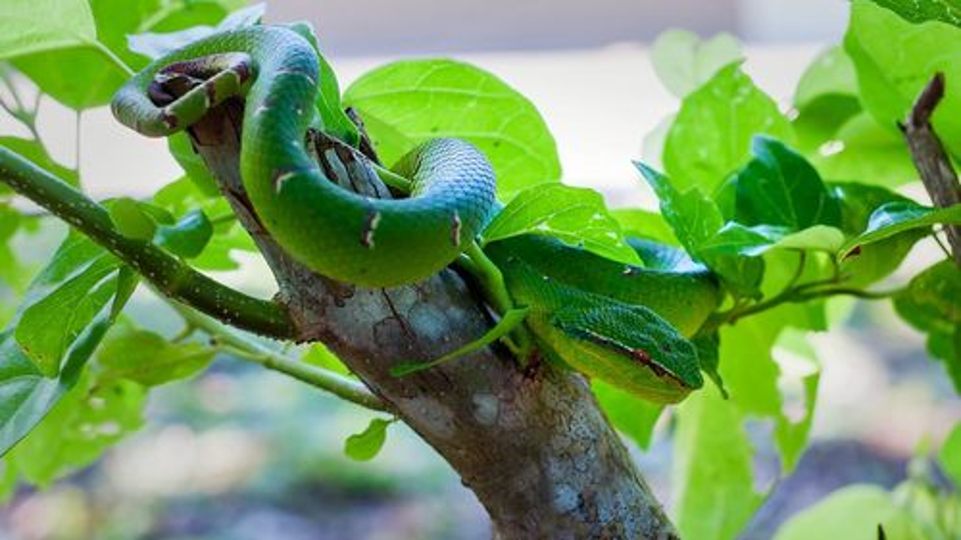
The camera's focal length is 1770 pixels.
Query: How far should the jaws open to grab the small twig located at x=281, y=362? Measure in centimetres.
Result: 0.4
Query: Camera distance of the small twig located at x=281, y=362? Measure in centimetres.
Result: 46.9
Query: How far away does the green leaf located at x=456, y=116 sit from the point where this was shot? Measure in centimetres.
Result: 47.5
